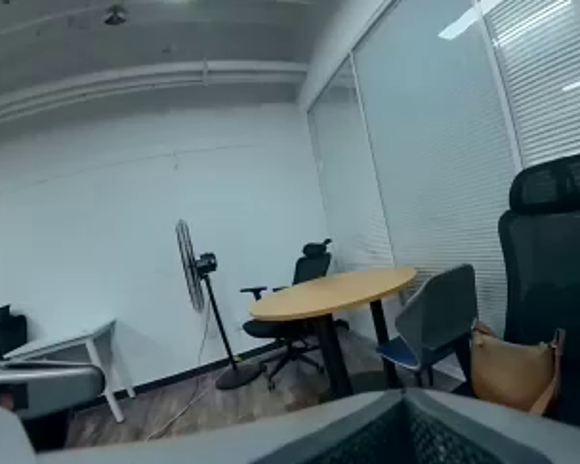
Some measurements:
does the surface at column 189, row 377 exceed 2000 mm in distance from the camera Yes.
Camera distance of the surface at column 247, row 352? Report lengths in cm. It's about 292.6 cm away.
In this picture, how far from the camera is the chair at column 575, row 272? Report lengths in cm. Its depth is about 60.3 cm.
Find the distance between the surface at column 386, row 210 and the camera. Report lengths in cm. About 191.0 cm from the camera.
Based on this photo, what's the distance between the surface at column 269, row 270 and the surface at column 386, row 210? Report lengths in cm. Best guess: 147.0 cm.
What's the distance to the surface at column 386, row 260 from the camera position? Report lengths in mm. Around 2037 mm.
